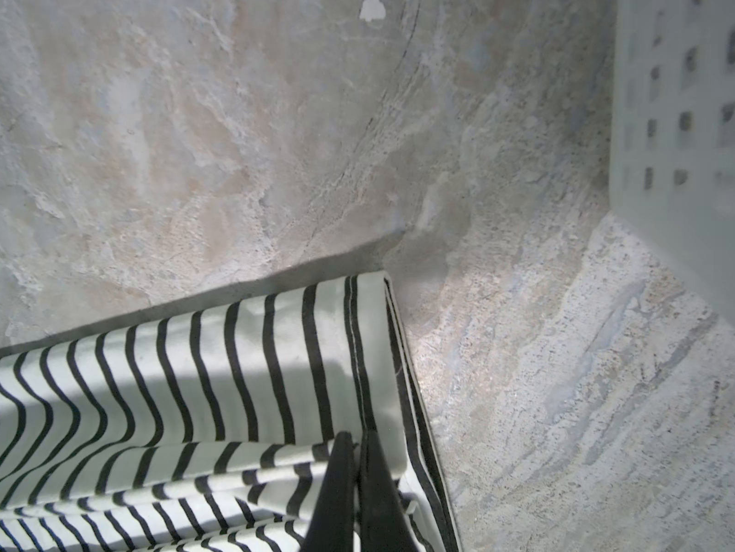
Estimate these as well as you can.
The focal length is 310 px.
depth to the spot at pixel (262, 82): 11.4 centimeters
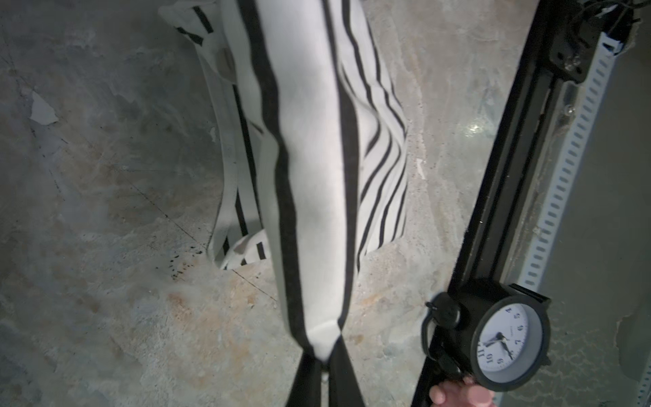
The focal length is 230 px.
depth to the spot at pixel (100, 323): 18.6 centimeters
